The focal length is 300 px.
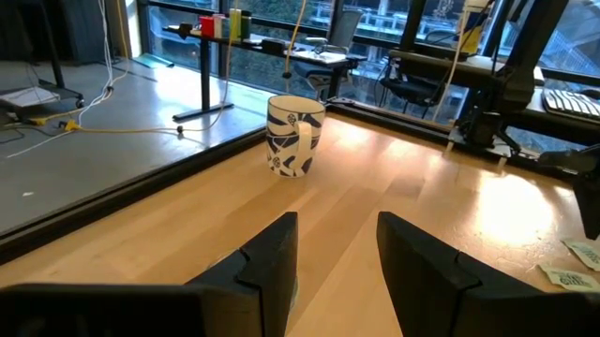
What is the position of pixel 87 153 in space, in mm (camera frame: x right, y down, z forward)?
(-1535, -130, 2145)

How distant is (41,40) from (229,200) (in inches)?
177.50

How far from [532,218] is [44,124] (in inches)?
125.95

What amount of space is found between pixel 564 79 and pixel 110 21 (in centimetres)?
542.7

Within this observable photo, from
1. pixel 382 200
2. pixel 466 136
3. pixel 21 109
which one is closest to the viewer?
pixel 382 200

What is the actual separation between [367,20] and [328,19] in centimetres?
43.3

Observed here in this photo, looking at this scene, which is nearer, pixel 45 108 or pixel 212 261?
pixel 212 261

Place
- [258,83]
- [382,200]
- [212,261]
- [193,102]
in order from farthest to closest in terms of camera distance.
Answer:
[258,83], [193,102], [382,200], [212,261]

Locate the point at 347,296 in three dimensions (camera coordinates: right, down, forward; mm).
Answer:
(42, 119, 288)

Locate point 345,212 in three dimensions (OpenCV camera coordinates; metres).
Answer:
(0.058, 0.056, 0.410)

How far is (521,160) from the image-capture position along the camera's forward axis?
2.109 feet

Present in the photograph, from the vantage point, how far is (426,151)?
65.9cm

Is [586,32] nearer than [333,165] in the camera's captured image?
No

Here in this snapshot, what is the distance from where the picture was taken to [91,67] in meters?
4.056

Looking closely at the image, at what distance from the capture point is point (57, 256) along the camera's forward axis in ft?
0.922

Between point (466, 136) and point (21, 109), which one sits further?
point (21, 109)

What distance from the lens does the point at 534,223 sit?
1.493ft

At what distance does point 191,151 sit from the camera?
239.3 centimetres

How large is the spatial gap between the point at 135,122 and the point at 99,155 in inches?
26.65

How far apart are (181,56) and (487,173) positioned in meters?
4.817

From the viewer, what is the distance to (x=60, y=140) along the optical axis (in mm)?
2253

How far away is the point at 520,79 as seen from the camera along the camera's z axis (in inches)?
23.20

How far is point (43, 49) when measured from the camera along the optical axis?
138.63 inches
